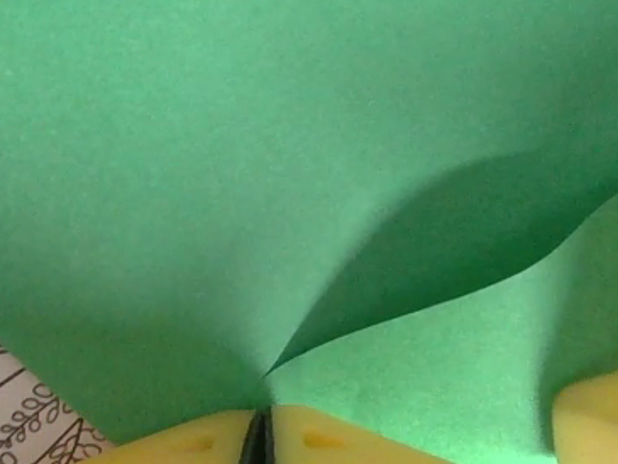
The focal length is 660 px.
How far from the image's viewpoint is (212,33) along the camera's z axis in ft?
0.248

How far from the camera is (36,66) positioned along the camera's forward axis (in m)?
0.066

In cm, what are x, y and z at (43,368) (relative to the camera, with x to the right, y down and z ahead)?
(-3.1, 1.6, 7.5)

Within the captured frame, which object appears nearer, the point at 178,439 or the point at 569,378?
the point at 178,439

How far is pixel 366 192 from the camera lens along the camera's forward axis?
0.303 feet

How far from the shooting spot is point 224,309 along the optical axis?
85 millimetres

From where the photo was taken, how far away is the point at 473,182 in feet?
0.334

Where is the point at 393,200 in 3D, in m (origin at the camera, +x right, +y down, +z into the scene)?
(0.012, -0.005, 0.095)

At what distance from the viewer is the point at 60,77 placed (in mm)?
68

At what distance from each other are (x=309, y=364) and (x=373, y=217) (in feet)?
0.074

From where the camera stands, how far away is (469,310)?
100mm

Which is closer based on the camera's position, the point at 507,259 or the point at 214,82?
the point at 214,82

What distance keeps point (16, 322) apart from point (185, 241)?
0.022 m

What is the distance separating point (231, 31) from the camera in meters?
0.077

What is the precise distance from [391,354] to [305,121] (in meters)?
0.037

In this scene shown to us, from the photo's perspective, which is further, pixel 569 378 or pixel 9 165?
pixel 569 378

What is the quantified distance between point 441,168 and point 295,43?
0.030m

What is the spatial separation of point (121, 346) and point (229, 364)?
0.051ft

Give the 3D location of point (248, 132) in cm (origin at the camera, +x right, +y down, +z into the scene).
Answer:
(-0.8, -1.2, 8.1)

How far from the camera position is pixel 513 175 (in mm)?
106

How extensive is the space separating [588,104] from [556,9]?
18 mm
